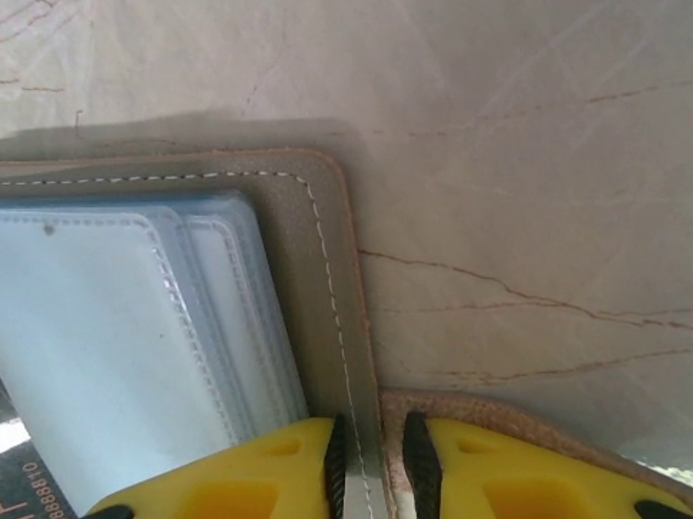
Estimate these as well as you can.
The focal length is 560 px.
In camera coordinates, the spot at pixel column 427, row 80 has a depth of 6.6 cm.
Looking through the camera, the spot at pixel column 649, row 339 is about 7.2 cm away.
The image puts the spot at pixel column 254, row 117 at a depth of 7.6 cm.
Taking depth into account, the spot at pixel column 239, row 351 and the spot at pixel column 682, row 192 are 6.2 cm apart.
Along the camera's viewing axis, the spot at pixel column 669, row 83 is 5.8 cm out.
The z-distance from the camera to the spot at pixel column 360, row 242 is 8.0 cm.
